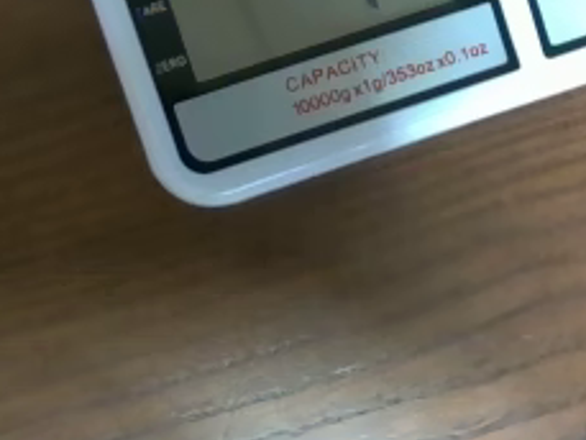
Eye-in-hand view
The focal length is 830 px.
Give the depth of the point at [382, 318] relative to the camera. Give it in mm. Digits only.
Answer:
170
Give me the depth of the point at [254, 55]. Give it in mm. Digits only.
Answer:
152
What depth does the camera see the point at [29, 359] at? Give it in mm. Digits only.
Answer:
162
